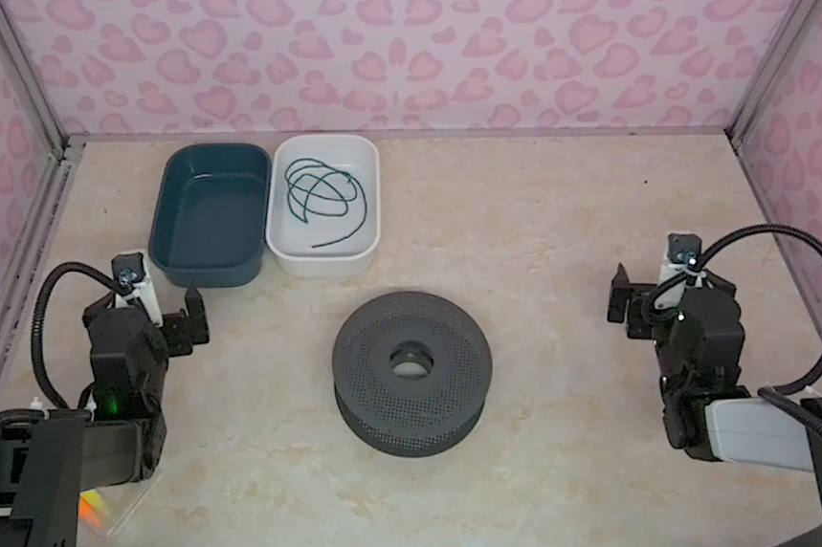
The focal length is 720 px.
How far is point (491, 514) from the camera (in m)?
0.843
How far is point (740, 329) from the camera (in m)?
0.699
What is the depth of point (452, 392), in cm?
90.0
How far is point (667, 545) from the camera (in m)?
0.821
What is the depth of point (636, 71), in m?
1.174
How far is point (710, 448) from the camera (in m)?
0.682
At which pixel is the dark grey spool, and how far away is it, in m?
(411, 369), 0.948 m
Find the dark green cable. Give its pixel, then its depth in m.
(313, 185), 1.150 m
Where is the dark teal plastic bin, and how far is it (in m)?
(214, 206), 1.141 m
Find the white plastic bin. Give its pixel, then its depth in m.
(322, 198), 1.095 m
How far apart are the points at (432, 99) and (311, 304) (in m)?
0.417
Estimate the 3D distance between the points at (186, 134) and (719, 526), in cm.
98.0
